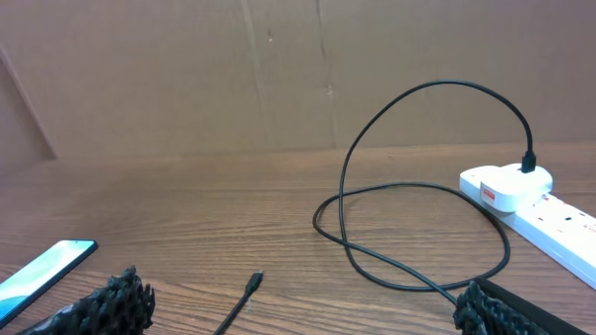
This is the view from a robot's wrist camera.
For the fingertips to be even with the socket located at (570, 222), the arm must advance 201 millimetres.
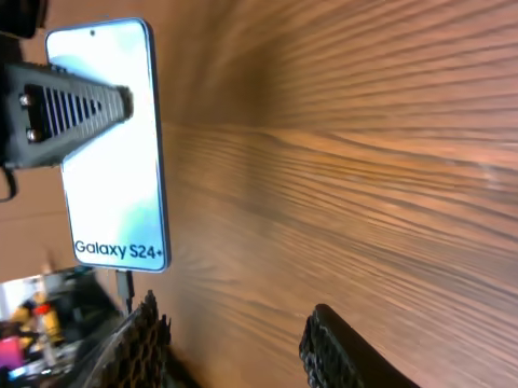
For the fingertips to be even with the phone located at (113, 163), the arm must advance 132 millimetres.
